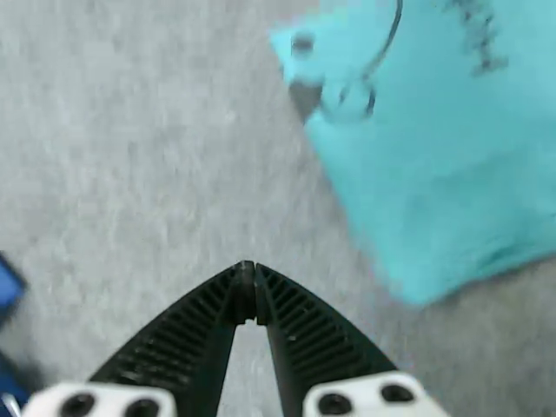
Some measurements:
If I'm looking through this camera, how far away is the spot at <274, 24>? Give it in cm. 20.5 cm
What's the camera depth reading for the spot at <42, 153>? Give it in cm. 21.4 cm
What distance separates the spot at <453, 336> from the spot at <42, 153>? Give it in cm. 23.1 cm
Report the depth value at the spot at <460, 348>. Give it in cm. 19.1 cm
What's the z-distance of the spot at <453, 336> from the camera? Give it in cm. 19.2 cm
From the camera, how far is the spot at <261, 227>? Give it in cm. 20.1 cm
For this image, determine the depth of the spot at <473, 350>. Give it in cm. 19.1 cm
